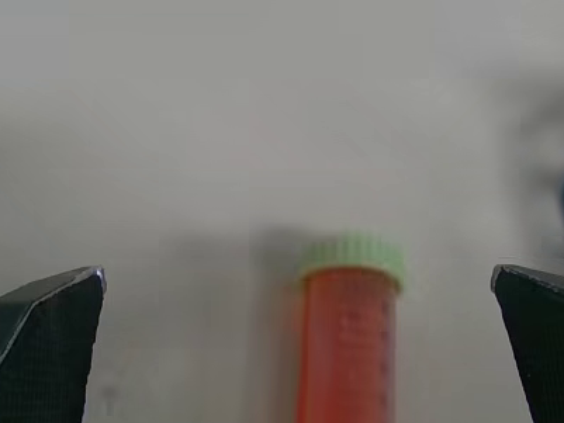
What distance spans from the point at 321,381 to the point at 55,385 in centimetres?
9.3

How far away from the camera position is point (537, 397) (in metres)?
0.09

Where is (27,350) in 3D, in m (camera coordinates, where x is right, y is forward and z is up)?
(-0.032, 0.067, -0.017)

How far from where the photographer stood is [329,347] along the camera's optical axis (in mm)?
157

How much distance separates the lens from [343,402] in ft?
0.49

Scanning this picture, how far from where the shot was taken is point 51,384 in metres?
0.07

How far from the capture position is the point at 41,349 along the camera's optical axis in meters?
0.07

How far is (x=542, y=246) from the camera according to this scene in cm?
21.9

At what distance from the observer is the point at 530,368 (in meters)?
0.09

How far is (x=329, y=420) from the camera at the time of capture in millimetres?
149

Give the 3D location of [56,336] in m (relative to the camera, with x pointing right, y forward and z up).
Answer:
(-0.032, 0.076, -0.018)

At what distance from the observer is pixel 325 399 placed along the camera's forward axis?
152mm

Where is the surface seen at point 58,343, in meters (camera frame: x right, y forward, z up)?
(-0.032, 0.077, -0.019)
